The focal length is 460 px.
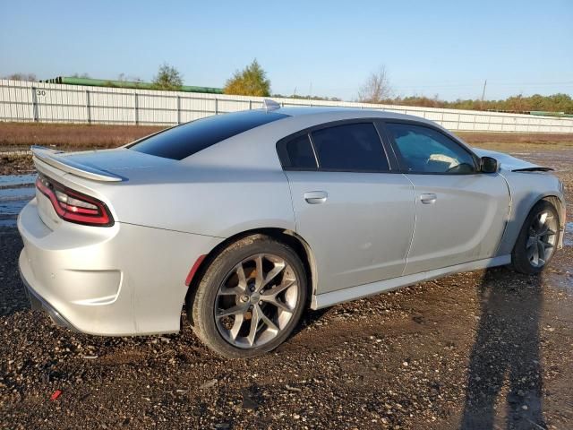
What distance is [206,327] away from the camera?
2.75 m

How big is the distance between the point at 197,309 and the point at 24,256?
1.24 metres

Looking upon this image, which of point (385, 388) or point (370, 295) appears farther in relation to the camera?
point (370, 295)

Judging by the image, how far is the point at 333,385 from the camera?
2.70m

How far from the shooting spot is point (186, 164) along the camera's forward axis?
9.23ft

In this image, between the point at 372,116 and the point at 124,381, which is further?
the point at 372,116

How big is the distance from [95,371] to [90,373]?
28mm

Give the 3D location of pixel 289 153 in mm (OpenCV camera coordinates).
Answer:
(21, -411, 3068)

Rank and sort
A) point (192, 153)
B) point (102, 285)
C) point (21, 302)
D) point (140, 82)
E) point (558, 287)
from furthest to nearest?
point (140, 82) → point (558, 287) → point (21, 302) → point (192, 153) → point (102, 285)

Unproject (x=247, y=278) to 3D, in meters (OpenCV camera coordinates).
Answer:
(-0.25, 0.41, 2.95)

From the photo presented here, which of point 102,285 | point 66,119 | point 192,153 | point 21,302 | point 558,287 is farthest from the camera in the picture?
point 66,119

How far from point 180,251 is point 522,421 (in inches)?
80.9

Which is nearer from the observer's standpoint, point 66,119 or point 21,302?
point 21,302

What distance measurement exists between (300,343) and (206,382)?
0.76 metres

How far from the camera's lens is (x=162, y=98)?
33719 mm

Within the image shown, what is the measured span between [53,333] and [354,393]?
207 cm

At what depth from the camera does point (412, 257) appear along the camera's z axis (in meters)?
3.55

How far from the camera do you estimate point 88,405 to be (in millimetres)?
2432

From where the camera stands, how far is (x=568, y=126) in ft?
195

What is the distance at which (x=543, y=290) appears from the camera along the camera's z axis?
14.2 ft

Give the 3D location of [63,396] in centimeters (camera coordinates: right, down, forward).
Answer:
(-122, 99, 250)

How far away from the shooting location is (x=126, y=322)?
2.57m

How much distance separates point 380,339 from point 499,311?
1234mm
